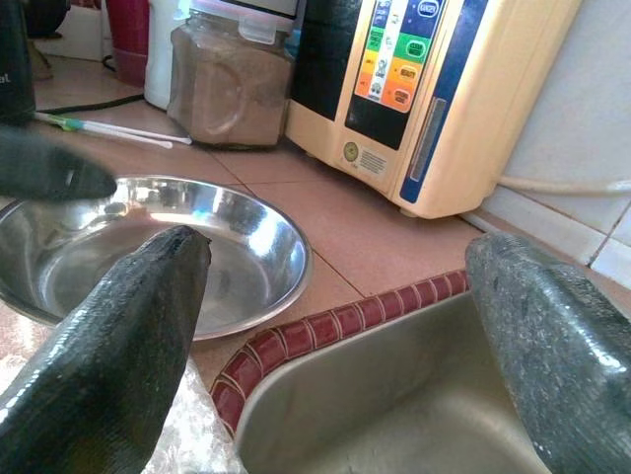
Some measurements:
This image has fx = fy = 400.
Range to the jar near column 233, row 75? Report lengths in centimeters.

39.2

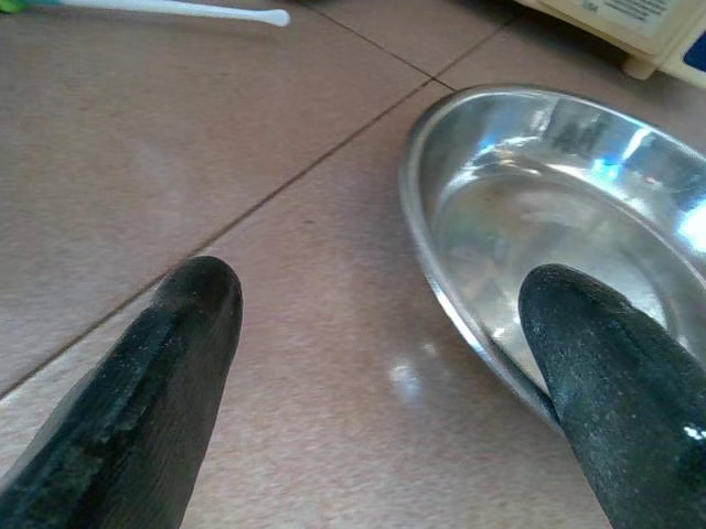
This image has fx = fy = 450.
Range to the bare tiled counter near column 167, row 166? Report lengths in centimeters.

16.1

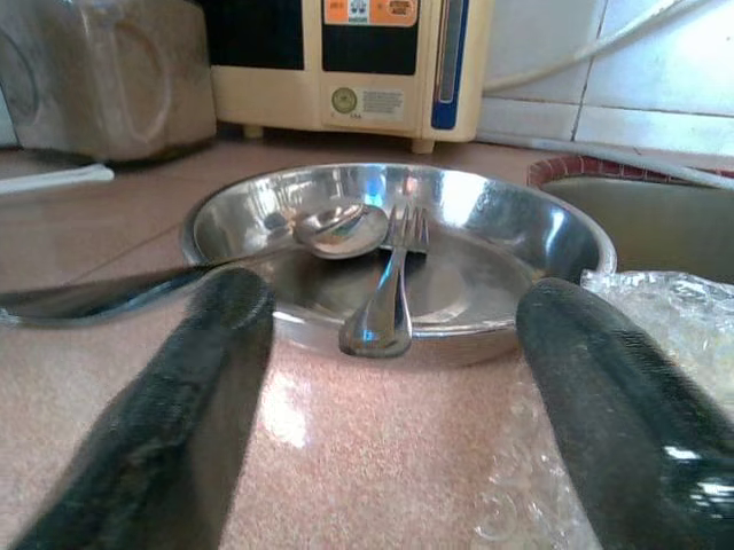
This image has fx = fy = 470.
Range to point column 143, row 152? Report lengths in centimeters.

31.6

